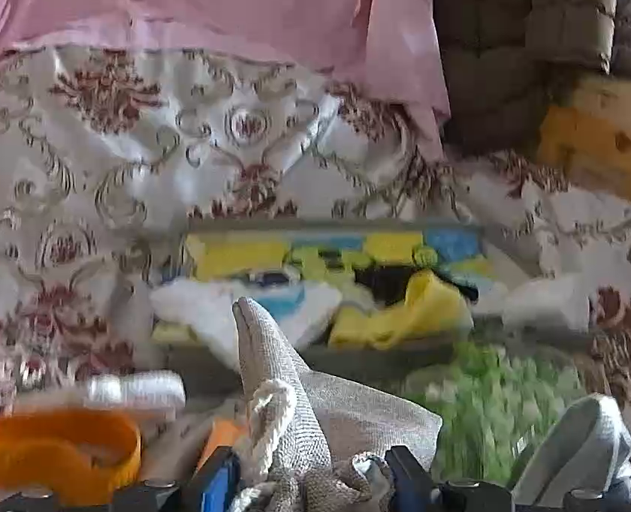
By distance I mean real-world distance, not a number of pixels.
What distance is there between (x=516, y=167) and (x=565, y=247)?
23.4cm

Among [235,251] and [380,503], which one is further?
[235,251]

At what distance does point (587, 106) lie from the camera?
783 millimetres

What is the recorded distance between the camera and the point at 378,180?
29.30 inches

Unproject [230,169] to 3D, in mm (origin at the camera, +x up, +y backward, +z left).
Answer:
(106, -673, 102)

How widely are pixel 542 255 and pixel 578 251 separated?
0.184 feet

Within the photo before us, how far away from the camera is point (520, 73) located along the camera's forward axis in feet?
2.706

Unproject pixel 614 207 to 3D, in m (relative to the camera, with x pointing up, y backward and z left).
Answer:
(0.069, -0.622, -0.366)

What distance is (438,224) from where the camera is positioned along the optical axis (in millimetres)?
655

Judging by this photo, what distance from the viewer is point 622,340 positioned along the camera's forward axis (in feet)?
1.558

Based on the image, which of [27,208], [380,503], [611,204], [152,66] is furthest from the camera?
[152,66]

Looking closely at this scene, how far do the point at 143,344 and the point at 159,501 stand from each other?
0.363 metres

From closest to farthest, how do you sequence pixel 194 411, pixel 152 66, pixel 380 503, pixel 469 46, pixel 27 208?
pixel 380 503 < pixel 194 411 < pixel 27 208 < pixel 152 66 < pixel 469 46

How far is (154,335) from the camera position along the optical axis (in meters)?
0.385

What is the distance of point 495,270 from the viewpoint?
1.998 feet

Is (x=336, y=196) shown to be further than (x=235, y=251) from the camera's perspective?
Yes

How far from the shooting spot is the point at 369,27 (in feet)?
2.866

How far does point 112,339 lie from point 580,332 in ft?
1.218

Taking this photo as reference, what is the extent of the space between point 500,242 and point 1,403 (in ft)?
1.794

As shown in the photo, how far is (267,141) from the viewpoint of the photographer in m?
0.710

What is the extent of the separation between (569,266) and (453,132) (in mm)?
411

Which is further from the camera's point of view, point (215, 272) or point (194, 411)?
point (215, 272)

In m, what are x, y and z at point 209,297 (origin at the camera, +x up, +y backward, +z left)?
(-0.030, -0.406, 0.077)
